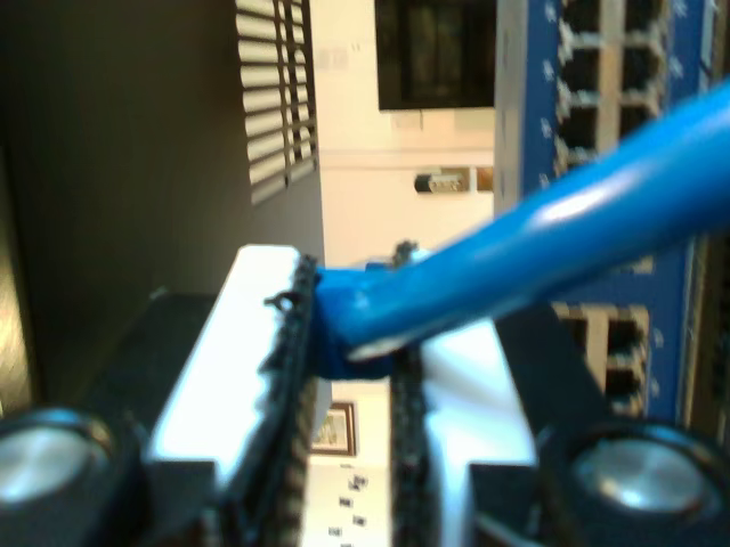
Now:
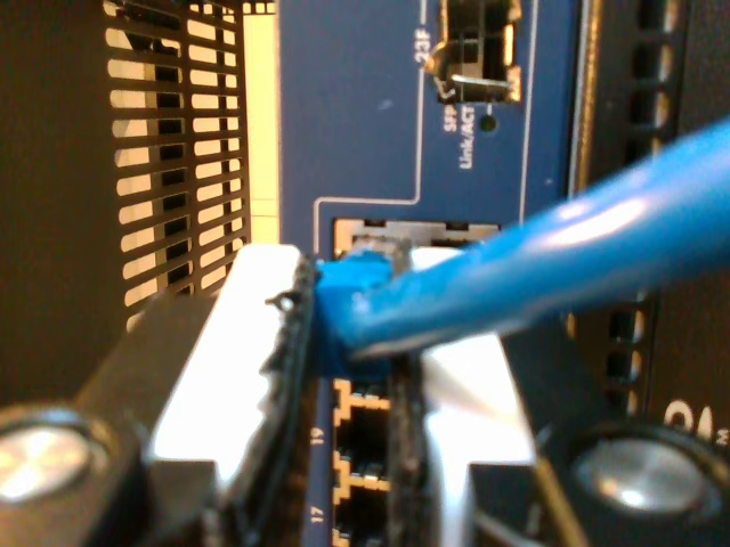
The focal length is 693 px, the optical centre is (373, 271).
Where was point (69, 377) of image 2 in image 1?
[218, 207]
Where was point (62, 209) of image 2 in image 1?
[208, 61]
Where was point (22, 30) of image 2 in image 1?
out of view
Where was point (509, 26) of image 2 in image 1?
out of view
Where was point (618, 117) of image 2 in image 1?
out of view
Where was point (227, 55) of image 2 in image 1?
out of view
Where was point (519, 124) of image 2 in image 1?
out of view
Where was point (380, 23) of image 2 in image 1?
out of view
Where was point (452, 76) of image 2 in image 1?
out of view
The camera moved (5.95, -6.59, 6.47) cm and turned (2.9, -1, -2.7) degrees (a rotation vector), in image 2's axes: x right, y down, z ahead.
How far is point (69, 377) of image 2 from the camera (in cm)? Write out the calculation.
In image 1: (218, 207)
Lens distortion: small
With the camera's turn undone = (218, 207) rotated by (-2.9, 1, 2.7) degrees = (234, 236)
Parallax in x = 234 - 69 = 165 px
Pixels from centre = 234 - 373 = -139 px
Depth = (focal length * move right - pixels from centre * move ahead) / parallax = (693 * 5.95 - (-139) * 6.47) / 165 = (4123.35 - (-899.33)) / 165 = 5022.68 / 165 = 30.4 cm
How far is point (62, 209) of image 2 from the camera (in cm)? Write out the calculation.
In image 1: (208, 61)
Lens distortion: small
With the camera's turn undone = (208, 61) rotated by (-2.9, 1, 2.7) degrees = (232, 92)
Parallax in x = 232 - 62 = 170 px
Pixels from centre = 232 - 373 = -141 px
Depth = (focal length * move right - pixels from centre * move ahead) / parallax = (693 * 5.95 - (-141) * 6.47) / 170 = (4123.35 - (-912.27)) / 170 = 5035.62 / 170 = 29.6 cm
